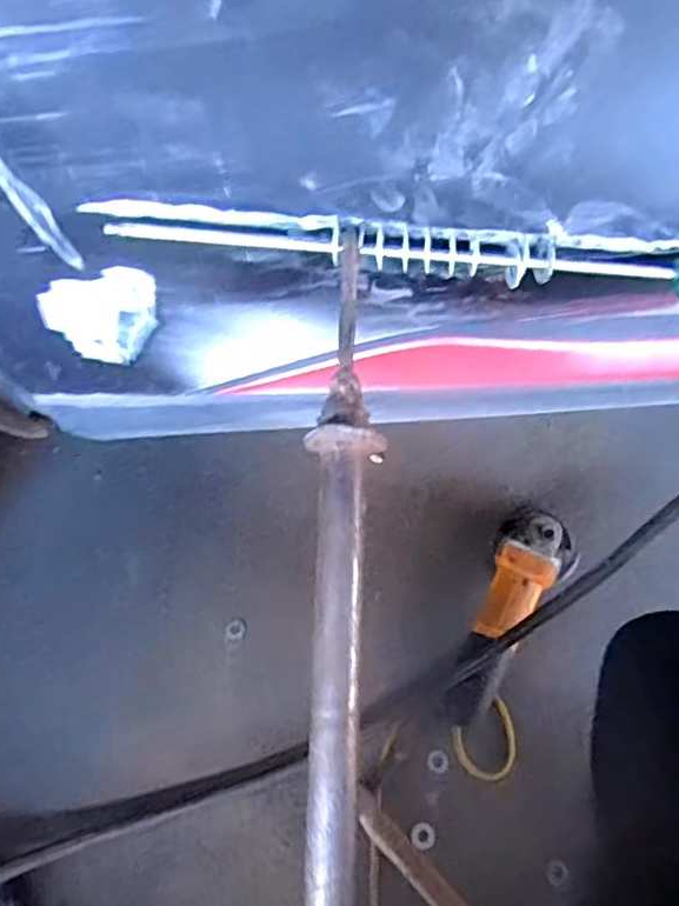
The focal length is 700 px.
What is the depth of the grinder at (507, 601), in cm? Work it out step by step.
Edges: (561, 521), (442, 714)
True span ≈ 27.0 cm
Apparent span = √((561 − 442)² + (714 − 521)²) = 227 px
Distance = focal length × true span ÷ apparent span = 700 × 27.0 ÷ 227 = 83.3 cm
